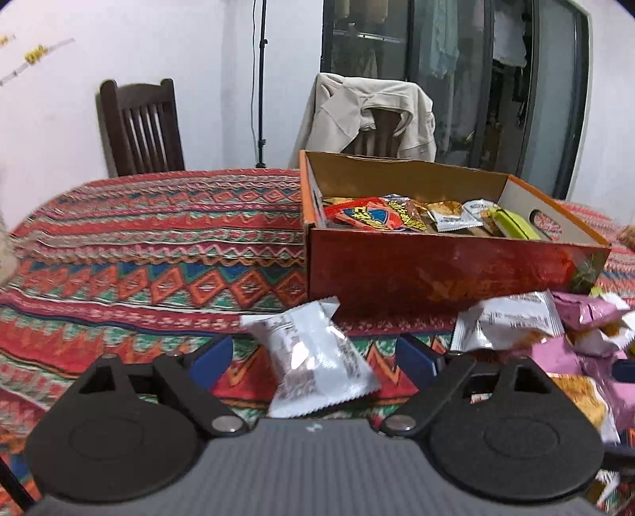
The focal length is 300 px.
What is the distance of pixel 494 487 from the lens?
34 millimetres

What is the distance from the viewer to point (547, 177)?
6.210 feet

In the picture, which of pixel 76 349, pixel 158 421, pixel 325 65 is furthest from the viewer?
pixel 325 65

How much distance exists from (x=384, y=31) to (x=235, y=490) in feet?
7.874

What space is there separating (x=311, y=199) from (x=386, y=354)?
122 millimetres

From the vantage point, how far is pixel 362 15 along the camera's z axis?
1.554m

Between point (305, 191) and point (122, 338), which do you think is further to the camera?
point (305, 191)

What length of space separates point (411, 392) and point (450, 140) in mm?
2564

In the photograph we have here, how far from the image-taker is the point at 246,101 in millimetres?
1503

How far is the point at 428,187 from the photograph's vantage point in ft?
1.248

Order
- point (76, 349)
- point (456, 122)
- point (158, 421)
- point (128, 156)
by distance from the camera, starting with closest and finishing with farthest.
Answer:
point (158, 421) < point (76, 349) < point (128, 156) < point (456, 122)

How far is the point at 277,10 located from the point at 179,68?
80.9 cm

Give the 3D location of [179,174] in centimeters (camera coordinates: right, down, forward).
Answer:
(-24.7, -16.4, 48.5)

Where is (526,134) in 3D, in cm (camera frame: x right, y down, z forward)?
(165.8, -102.1, 172.4)

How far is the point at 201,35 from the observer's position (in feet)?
3.278

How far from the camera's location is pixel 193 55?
97.8 cm

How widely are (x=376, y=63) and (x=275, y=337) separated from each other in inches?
85.80

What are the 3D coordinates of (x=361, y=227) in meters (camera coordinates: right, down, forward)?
(0.043, -0.035, 0.275)

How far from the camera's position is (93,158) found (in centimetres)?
51.1

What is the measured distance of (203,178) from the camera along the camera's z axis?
468mm

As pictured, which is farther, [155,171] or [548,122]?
[548,122]

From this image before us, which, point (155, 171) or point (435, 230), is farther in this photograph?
point (155, 171)

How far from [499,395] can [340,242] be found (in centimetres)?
12.3
